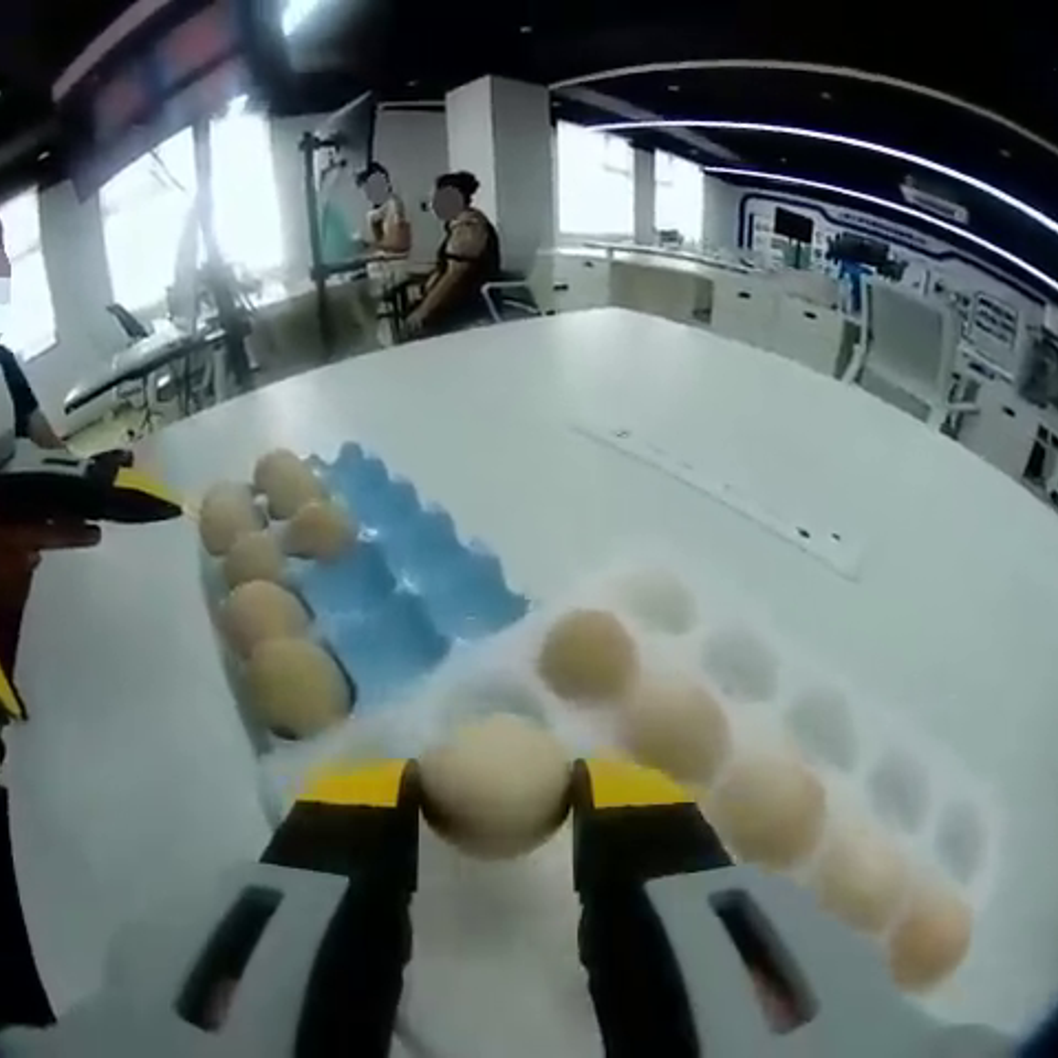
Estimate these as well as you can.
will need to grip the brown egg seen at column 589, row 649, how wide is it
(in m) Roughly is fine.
About 0.04 m.
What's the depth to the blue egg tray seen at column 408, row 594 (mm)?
About 228 mm.
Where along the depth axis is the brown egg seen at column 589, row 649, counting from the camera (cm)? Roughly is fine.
About 18 cm.
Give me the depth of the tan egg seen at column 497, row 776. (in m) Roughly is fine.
About 0.10 m.
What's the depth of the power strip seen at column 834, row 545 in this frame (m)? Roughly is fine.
About 0.30 m.
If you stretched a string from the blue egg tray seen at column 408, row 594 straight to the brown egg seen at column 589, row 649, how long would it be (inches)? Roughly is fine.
About 4 in.
